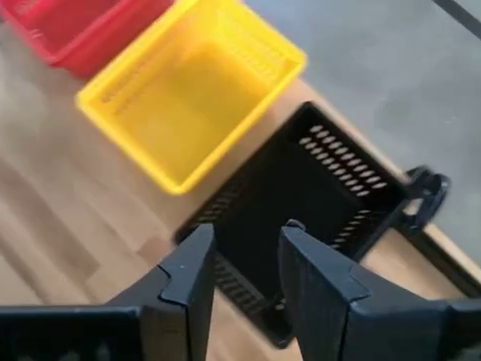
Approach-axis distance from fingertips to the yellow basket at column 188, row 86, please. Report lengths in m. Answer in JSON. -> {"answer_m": 0.271}
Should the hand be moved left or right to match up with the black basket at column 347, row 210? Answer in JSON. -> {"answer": "right"}
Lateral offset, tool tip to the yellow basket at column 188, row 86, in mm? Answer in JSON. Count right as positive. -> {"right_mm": -42}
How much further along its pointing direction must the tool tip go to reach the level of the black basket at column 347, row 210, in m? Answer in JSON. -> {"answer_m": 0.192}
